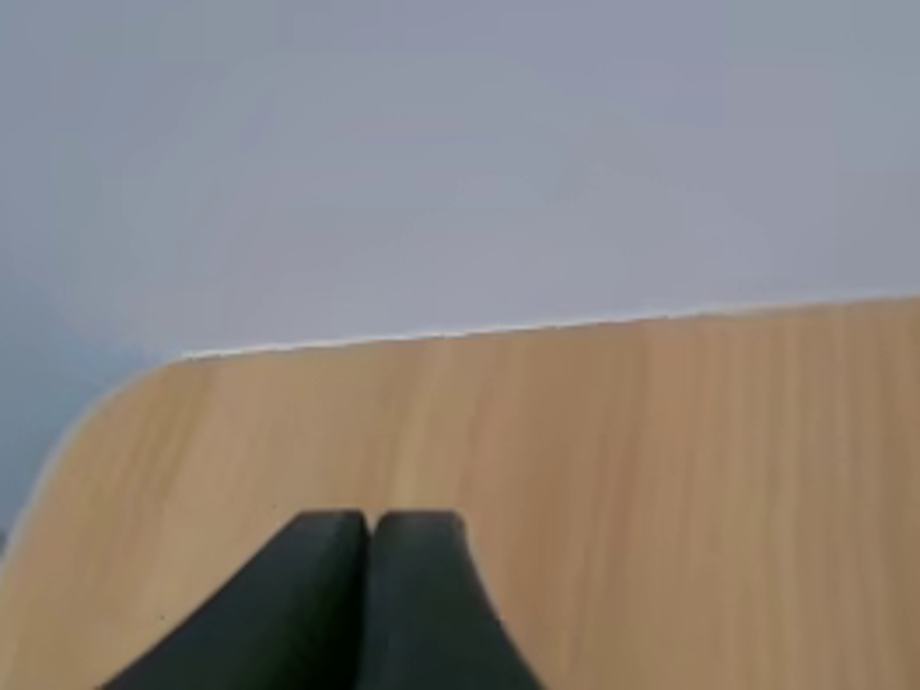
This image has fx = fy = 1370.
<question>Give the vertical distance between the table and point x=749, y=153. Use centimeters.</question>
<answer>~6.7 cm</answer>
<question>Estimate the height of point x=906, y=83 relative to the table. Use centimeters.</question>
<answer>~8.6 cm</answer>
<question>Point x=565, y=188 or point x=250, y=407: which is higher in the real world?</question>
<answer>Point x=565, y=188</answer>
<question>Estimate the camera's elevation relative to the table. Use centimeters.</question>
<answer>~32.8 cm</answer>
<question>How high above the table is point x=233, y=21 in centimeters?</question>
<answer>~14.4 cm</answer>
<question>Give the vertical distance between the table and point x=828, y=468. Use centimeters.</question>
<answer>~0.0 cm</answer>
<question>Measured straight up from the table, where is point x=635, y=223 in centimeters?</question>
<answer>~4.4 cm</answer>
